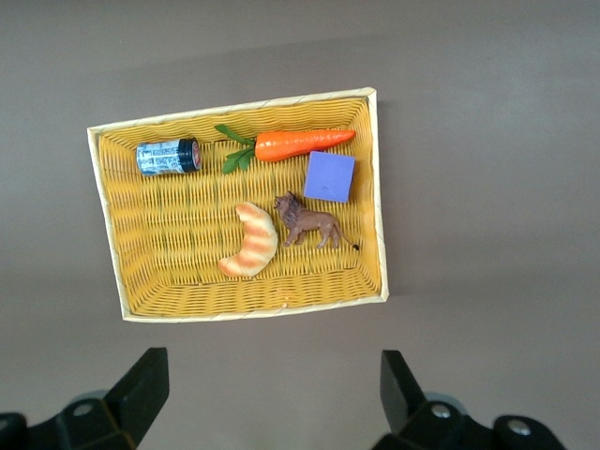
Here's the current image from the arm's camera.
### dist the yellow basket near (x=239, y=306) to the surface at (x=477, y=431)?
About 0.453 meters

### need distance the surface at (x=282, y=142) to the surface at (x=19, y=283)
About 0.496 meters

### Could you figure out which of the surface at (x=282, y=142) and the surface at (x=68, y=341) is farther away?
The surface at (x=68, y=341)

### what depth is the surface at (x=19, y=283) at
About 0.593 meters

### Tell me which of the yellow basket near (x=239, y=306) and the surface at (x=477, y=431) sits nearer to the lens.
The surface at (x=477, y=431)

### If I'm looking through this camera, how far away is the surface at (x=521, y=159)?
About 0.535 meters

